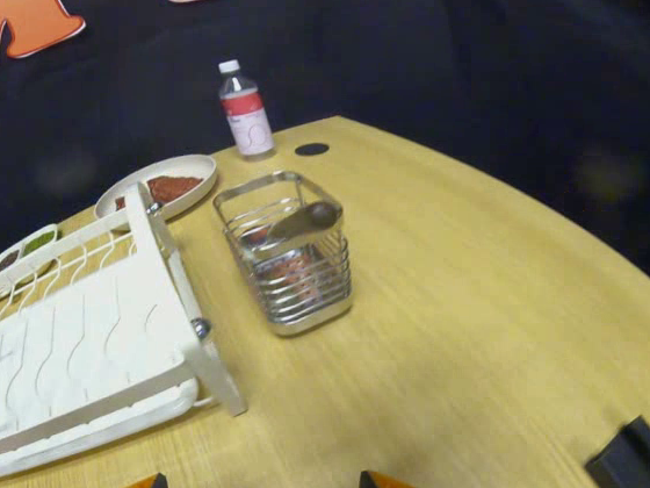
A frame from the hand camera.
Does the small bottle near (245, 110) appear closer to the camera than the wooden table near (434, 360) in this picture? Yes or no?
no
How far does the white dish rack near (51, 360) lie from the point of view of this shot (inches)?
Roughly 11.1 in from the viewpoint.
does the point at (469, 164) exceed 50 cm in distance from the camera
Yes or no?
yes
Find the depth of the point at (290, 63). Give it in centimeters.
The camera is 68.5 cm from the point at (290, 63).
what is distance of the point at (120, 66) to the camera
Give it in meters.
Estimated at 0.538 m.
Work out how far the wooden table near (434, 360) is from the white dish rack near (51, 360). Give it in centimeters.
About 34.4 cm.
